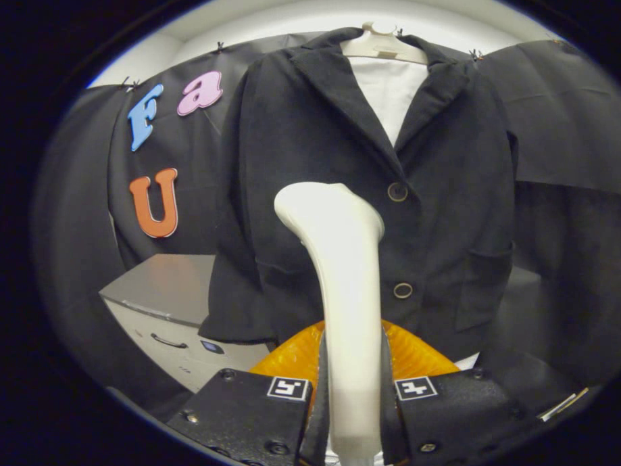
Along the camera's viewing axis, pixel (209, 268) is 51.5 cm out.
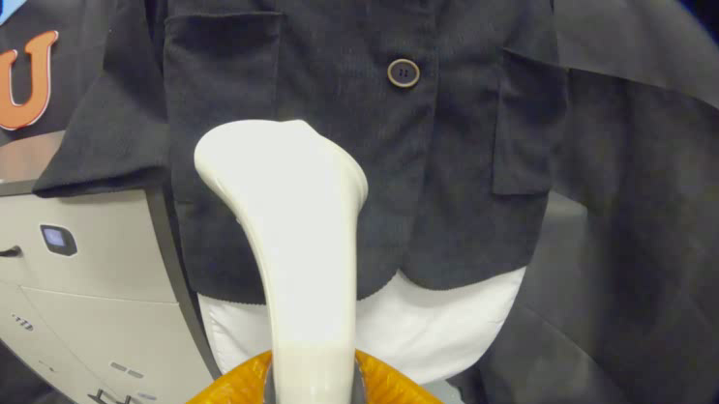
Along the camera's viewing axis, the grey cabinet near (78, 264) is 21.7 cm out.
